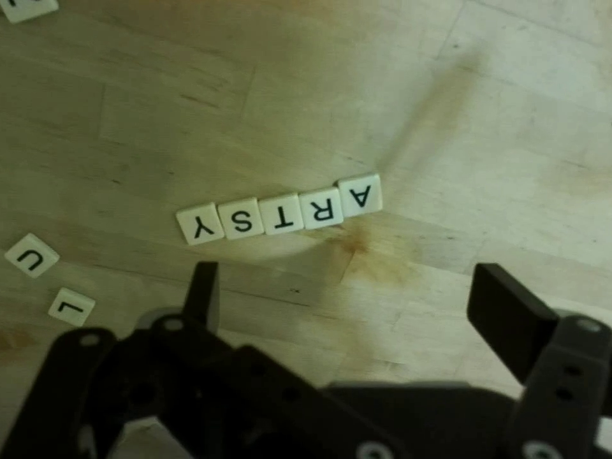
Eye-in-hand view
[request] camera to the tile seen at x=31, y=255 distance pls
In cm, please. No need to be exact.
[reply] 22 centimetres
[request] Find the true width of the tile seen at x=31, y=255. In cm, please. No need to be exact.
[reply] 2 centimetres
